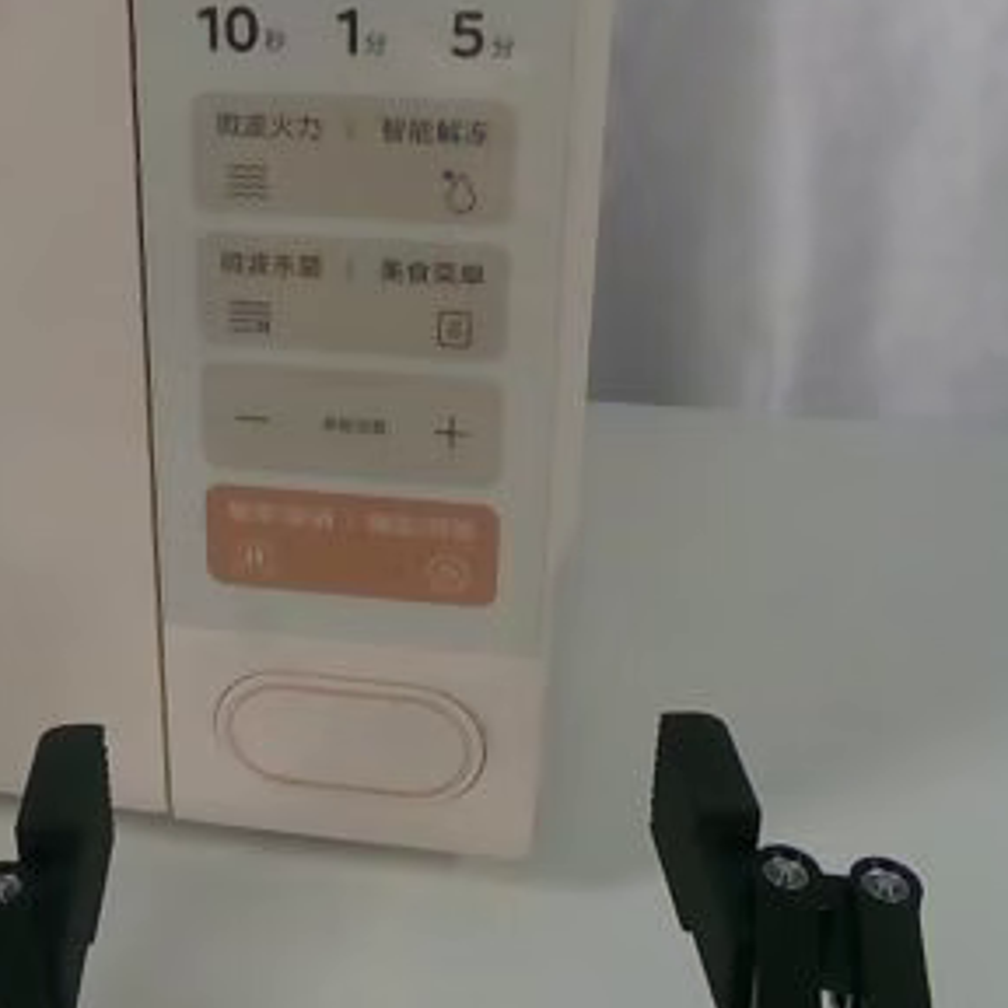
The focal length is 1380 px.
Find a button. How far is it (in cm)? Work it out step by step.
Position in the image: (299, 729)
Endpoints: (220, 721), (481, 750)
Span in the image = sqrt((481 - 220)^2 + (750 - 721)^2) = 263 px
Real span: about 5.6 cm
Depth = focal length * real span / span in the image = 1380 * 5.6 / 263 = 29.4 cm
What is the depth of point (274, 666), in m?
0.288
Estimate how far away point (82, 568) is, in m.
0.289
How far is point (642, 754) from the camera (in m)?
0.352
